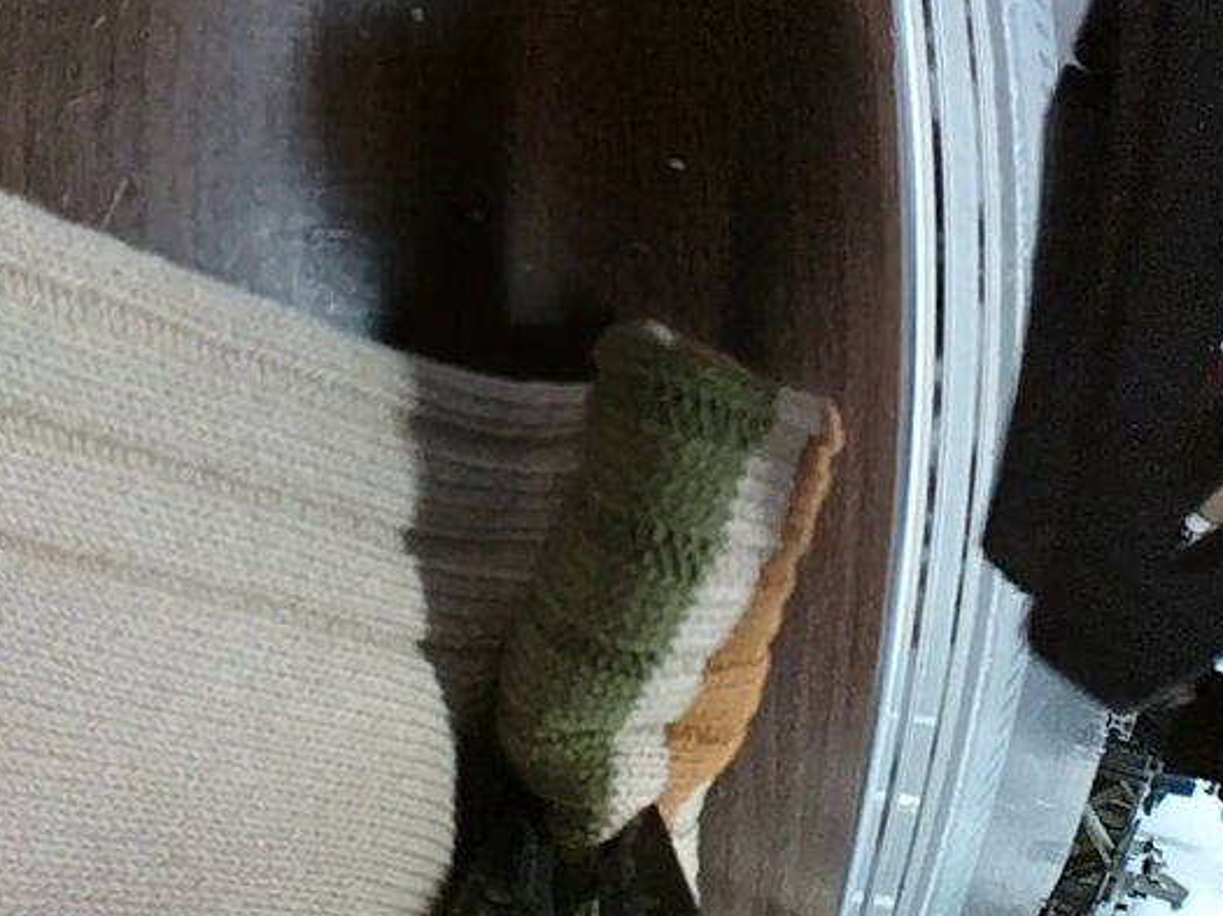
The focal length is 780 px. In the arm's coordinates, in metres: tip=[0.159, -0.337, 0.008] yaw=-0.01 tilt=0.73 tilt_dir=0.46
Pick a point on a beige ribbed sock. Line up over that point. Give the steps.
Beige ribbed sock: pixel (168, 558)
Spot straight below the gripper: (530, 781)
Gap right in the picture ≈ -0.044 m
Gap up in the picture ≈ 0.043 m
Picture right, in the arm's axes = (cos(yaw), sin(yaw)) = (cos(-0.01), sin(-0.01)) = (1.000, -0.010)
Picture up, in the arm's axes = (-sin(yaw), cos(yaw)) = (0.010, 1.000)
Move = gap right × picture right + gap up × picture up = -0.044 × (1.000, -0.010) + 0.043 × (0.010, 1.000) = (-0.044, 0.043) m
Target = tip + move = (0.159, -0.337) + (-0.044, 0.043) = (0.115, -0.294) m
Length of the move = √((-0.044)² + 0.043²) = 0.062 m
Lined up to begin with (within 0.02 m)? 0.062 ≥ 0.02, so no
